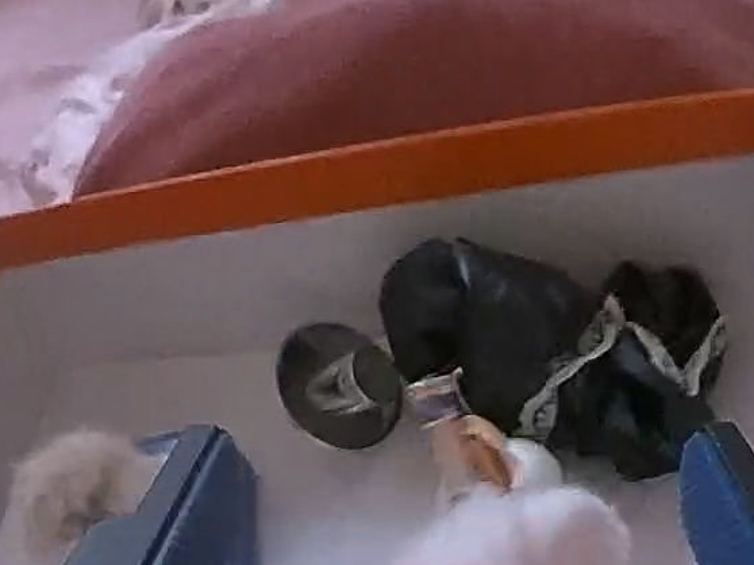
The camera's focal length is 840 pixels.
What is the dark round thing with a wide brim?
A small hat

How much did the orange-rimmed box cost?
The photo can't tell us what the box cost.

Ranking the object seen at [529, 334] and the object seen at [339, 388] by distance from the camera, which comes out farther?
the object seen at [339, 388]

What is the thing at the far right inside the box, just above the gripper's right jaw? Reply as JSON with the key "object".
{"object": "black fabric item with pale lacy trim"}

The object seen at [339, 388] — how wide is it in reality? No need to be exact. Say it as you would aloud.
thirty-six millimetres

